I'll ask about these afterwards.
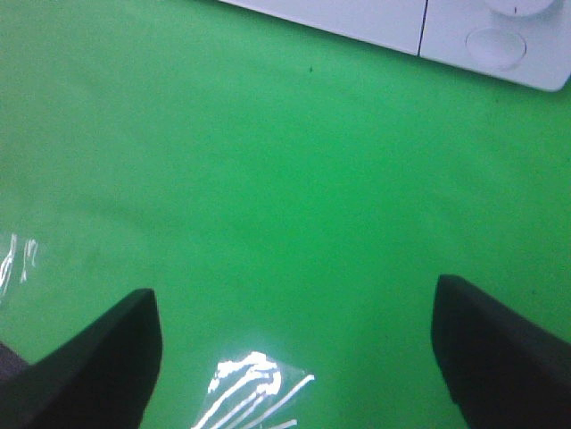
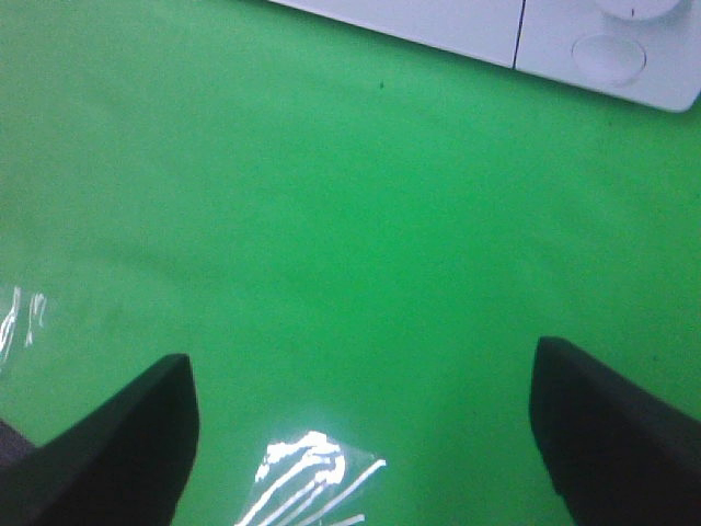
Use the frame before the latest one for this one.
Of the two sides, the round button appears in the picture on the right.
